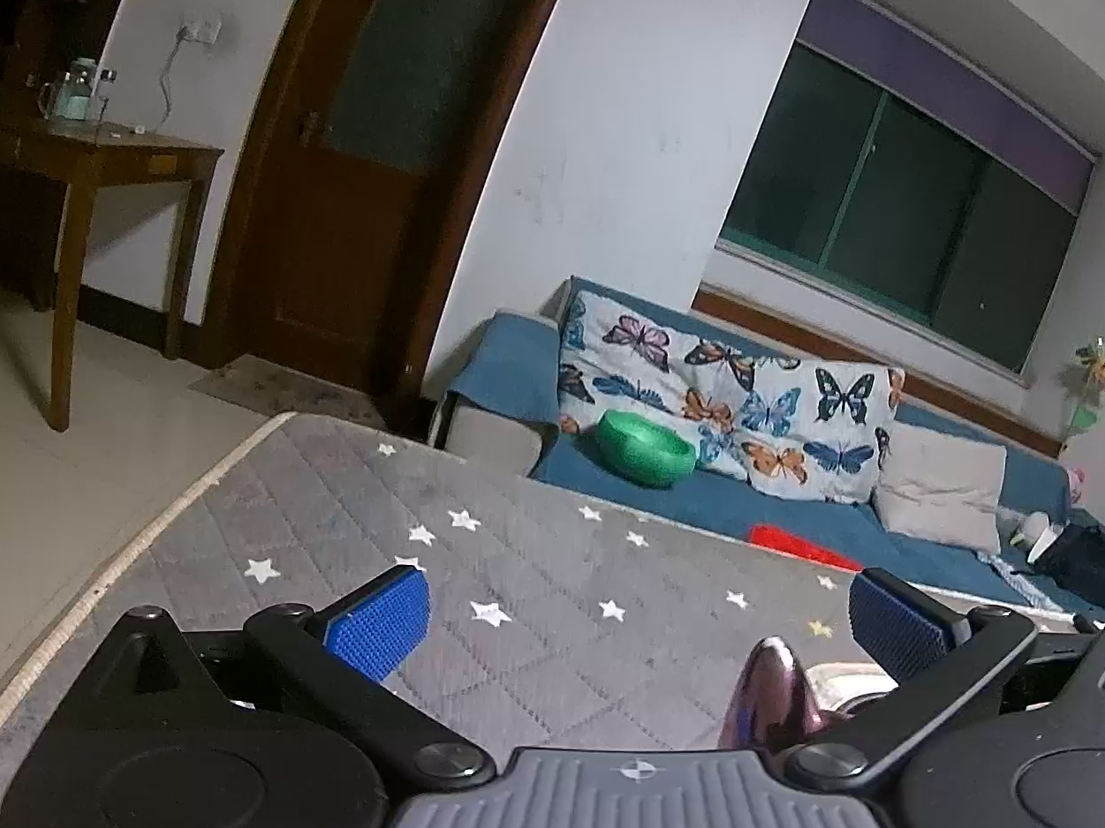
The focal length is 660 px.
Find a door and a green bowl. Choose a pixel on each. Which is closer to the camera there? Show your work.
Door: at (409, 101), depth ≈ 210.6 cm
Green bowl: at (645, 449), depth ≈ 159.2 cm
Comparison: 159.2 < 210.6
Closer to the camera: green bowl
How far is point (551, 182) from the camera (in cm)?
203.8
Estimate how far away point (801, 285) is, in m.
2.729
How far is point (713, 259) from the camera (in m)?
2.644
